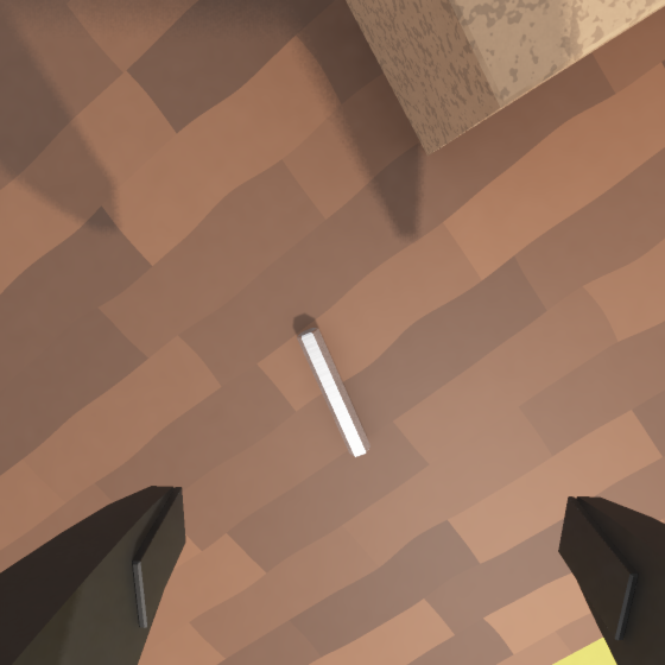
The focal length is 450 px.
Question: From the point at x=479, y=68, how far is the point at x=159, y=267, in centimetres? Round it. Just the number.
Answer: 13

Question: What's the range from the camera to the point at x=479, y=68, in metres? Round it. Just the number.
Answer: 0.09

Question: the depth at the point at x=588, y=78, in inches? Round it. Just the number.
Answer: 6

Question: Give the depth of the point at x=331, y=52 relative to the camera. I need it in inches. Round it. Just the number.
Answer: 6

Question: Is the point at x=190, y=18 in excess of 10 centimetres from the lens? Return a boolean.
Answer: True

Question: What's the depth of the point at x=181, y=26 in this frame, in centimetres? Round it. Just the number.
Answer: 15

